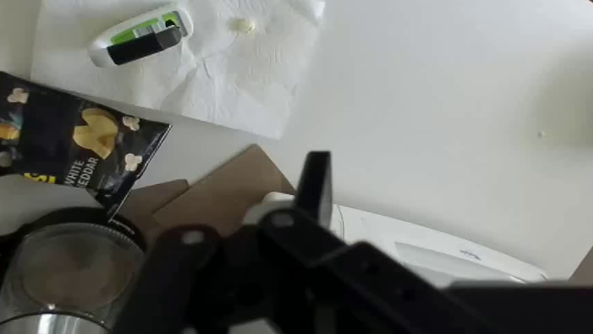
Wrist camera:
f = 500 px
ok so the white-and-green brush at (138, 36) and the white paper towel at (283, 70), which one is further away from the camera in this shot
The white paper towel.

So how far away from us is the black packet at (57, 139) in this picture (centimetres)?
52.9 centimetres.

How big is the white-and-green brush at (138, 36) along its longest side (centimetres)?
10.3 centimetres.

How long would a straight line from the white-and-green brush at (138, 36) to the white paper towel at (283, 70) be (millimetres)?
166 millimetres.

